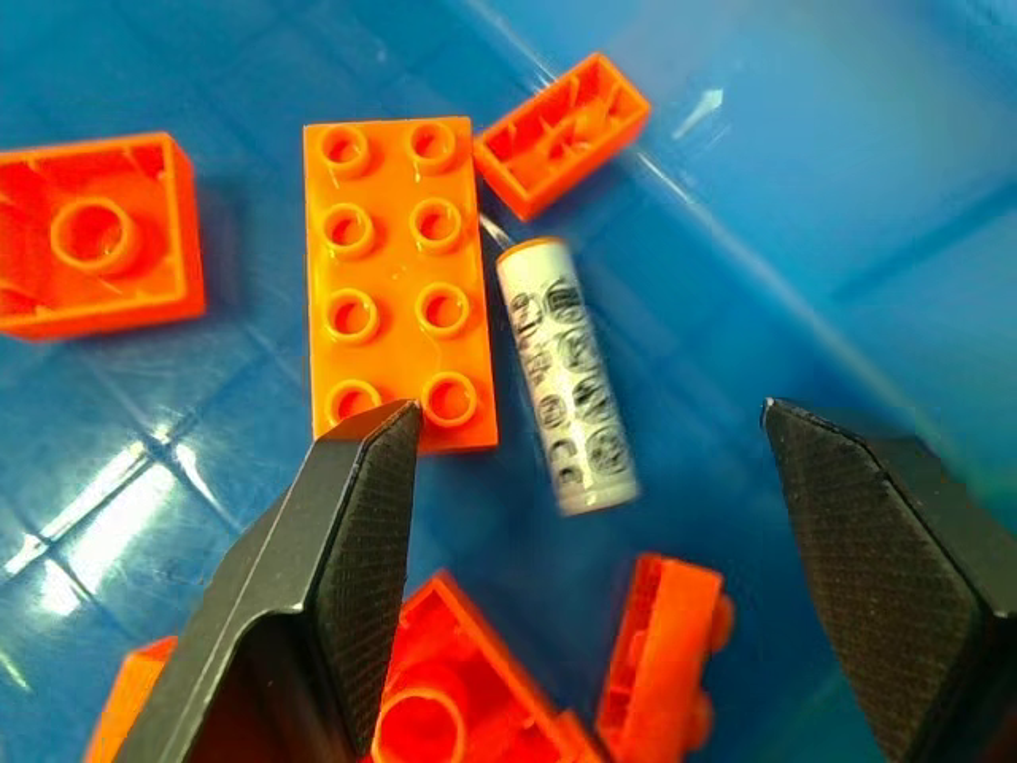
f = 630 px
Teleop here, how wide is the battery at <580, 428> so I can set the jaws? Reply in plain English.
Answer:
I'd say 0.6 in.
Length of the battery at <580, 428>? Reply in plain English.
Answer:
That's around 2.0 in.
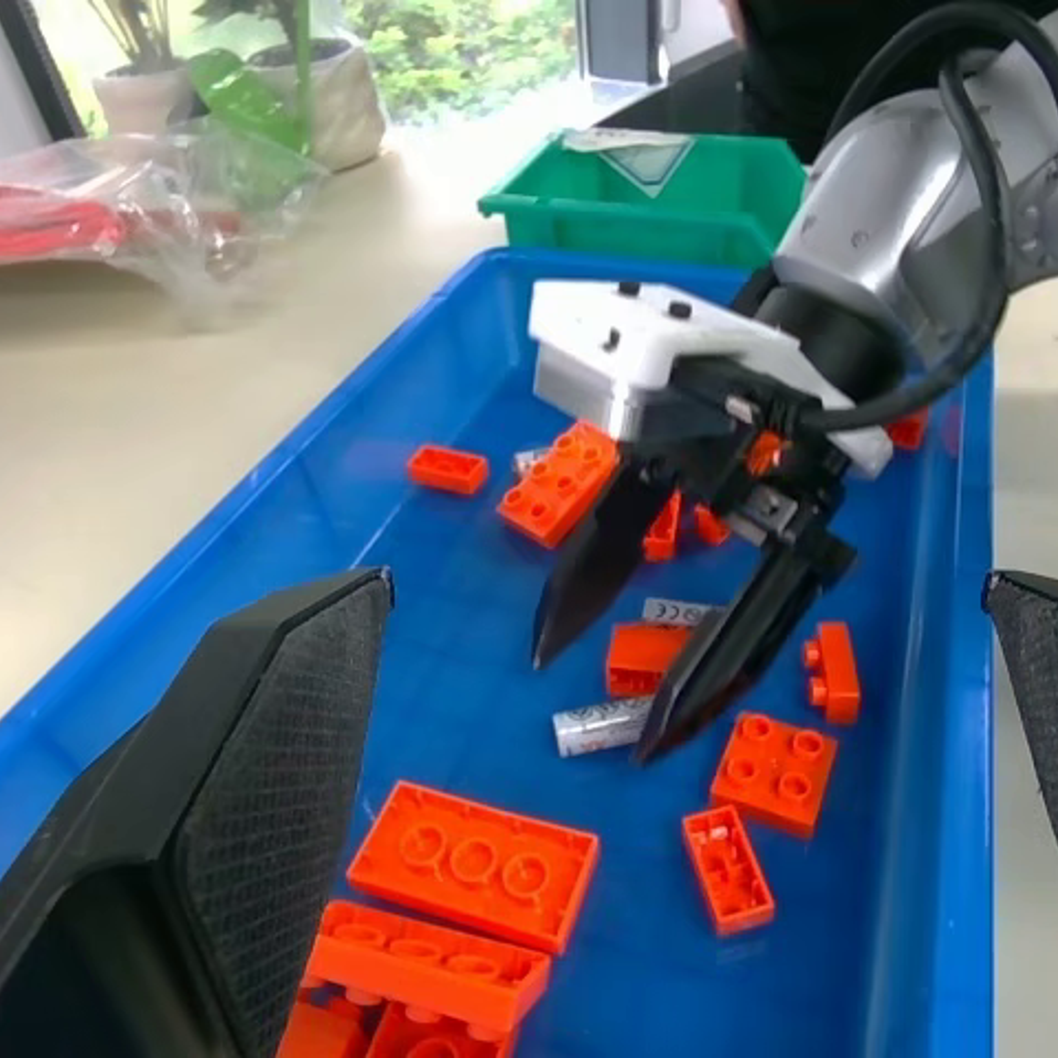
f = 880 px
Teleop here, how wide is the orange block at <474, 865> so I can set the jaws? Reply in plain English.
Answer:
I'd say 1.2 in.
